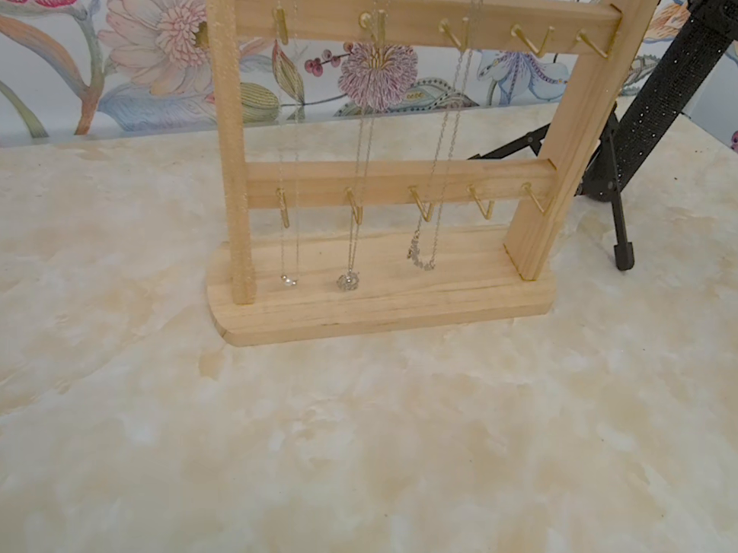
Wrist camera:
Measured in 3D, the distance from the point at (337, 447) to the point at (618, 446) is 173 millimetres.
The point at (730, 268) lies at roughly 440 millimetres from the camera.
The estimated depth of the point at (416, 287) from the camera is 364 millimetres.
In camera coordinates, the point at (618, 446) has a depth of 299 millimetres.
